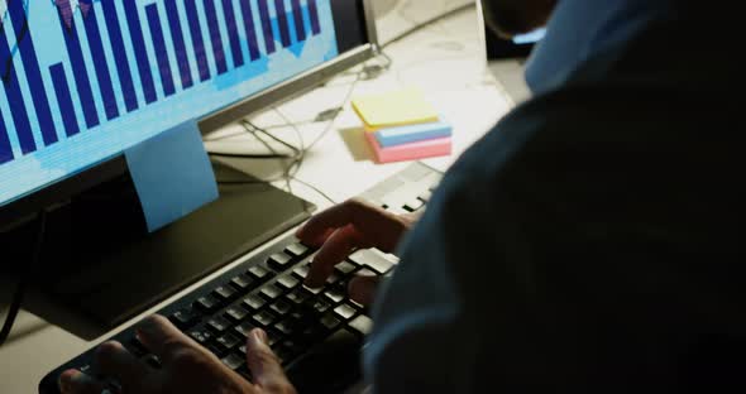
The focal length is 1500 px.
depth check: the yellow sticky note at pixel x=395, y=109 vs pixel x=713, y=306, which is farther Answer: the yellow sticky note at pixel x=395, y=109
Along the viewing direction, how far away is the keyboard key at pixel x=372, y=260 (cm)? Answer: about 111.3 centimetres
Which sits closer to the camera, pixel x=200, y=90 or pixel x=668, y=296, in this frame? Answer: pixel x=668, y=296
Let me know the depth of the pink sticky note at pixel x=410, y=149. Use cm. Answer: about 130.3 centimetres
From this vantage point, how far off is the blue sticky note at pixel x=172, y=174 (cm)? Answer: about 118.7 centimetres
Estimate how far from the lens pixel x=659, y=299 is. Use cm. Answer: about 75.9 centimetres
